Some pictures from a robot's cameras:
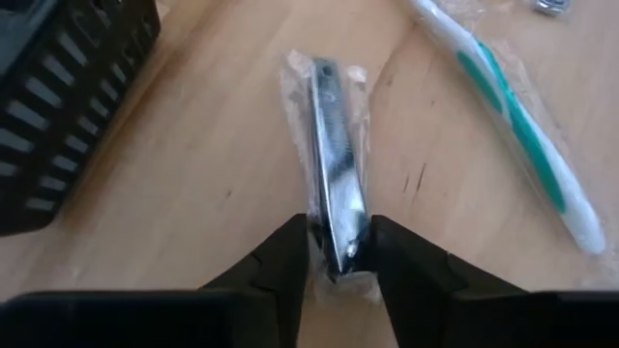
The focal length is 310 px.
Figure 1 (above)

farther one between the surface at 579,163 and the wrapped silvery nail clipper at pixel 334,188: the surface at 579,163
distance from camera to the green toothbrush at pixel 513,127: 4.6 inches
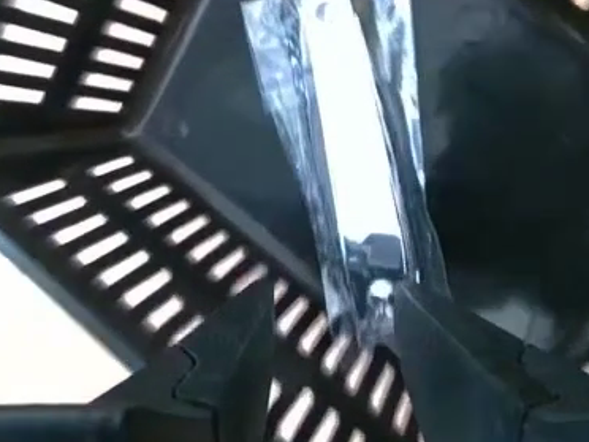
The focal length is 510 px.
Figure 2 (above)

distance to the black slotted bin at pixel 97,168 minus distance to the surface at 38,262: 1.1 inches
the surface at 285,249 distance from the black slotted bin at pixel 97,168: 2.1 inches
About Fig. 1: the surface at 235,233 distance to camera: 4.2 inches
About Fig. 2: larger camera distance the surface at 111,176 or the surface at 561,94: the surface at 111,176
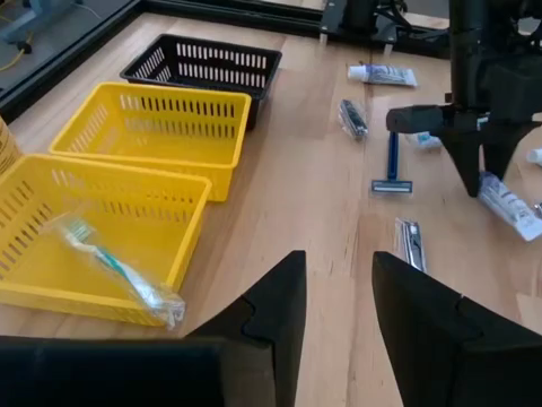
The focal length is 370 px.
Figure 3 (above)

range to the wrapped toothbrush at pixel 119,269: 9.5 inches
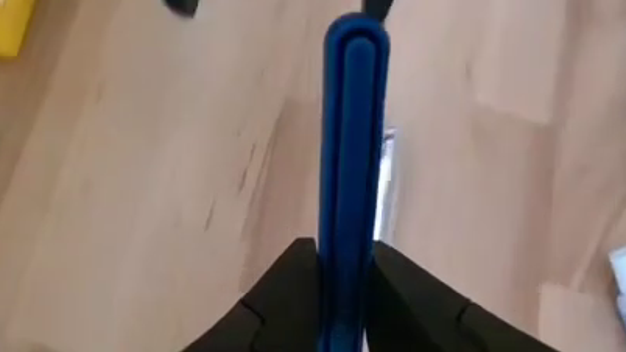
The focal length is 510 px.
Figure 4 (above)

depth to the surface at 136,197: 9.0 inches
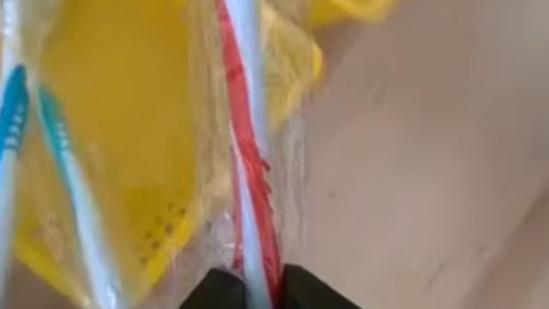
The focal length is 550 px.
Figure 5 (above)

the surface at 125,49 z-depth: 8.9 inches
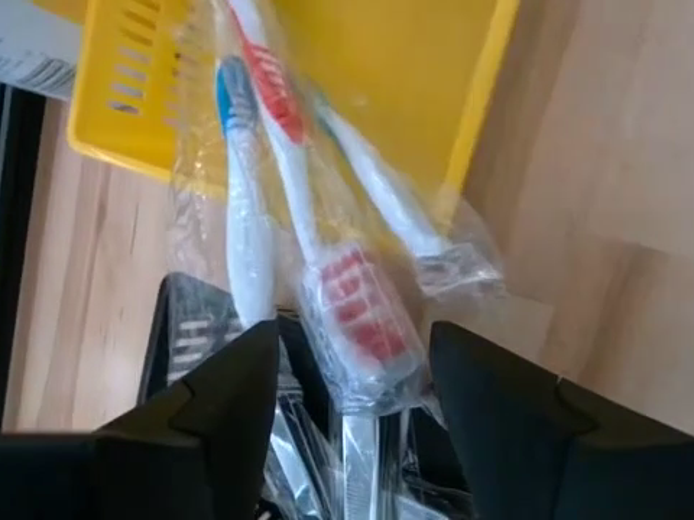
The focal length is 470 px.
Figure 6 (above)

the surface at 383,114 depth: 7.1 inches
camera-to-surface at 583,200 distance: 6.1 inches
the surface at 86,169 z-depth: 9.9 inches
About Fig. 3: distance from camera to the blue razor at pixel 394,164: 15.4 inches
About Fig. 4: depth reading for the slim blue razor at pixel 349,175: 3.4 inches
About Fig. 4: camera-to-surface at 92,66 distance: 9.4 inches
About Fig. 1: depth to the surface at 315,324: 3.9 inches
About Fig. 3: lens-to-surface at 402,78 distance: 20.2 inches
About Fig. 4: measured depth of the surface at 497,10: 10.7 inches
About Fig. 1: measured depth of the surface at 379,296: 4.0 inches
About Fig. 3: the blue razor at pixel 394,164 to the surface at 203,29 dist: 15.9 inches
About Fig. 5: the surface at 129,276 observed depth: 6.4 inches
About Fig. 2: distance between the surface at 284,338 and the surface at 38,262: 2.3 inches
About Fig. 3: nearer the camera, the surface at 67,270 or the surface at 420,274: the surface at 420,274
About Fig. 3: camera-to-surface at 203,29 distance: 23.9 inches
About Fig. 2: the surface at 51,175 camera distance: 4.8 inches
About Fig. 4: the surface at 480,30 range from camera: 10.5 inches
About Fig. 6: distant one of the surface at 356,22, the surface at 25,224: the surface at 25,224
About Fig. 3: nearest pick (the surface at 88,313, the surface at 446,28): the surface at 88,313
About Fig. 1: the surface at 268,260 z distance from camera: 2.8 inches
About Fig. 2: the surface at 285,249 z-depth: 5.4 inches
